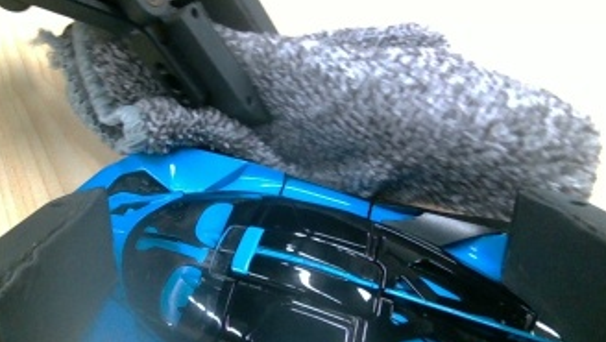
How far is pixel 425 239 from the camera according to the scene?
9.7 cm

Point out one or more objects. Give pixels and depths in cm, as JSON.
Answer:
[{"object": "blue toy car", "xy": [287, 298], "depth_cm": 8.3}]

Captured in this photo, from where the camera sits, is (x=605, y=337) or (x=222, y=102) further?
(x=222, y=102)

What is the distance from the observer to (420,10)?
0.211 metres

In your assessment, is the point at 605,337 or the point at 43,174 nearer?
the point at 605,337

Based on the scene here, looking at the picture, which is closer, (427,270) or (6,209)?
(427,270)

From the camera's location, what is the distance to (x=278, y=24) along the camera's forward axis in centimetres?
19.7

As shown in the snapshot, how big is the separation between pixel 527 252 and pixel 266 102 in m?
0.071

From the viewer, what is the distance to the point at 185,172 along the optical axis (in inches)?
4.21

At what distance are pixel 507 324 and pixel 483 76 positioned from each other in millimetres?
58

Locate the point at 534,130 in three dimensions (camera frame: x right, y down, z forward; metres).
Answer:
(0.049, -0.009, 0.090)

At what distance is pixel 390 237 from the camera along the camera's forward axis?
0.096 metres

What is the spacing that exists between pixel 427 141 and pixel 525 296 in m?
0.040

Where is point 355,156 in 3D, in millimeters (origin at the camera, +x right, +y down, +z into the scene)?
(14, -4, 109)

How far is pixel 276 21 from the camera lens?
0.654 ft

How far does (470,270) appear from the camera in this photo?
90mm

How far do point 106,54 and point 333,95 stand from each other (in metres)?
0.063

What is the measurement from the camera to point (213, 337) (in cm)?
8.1
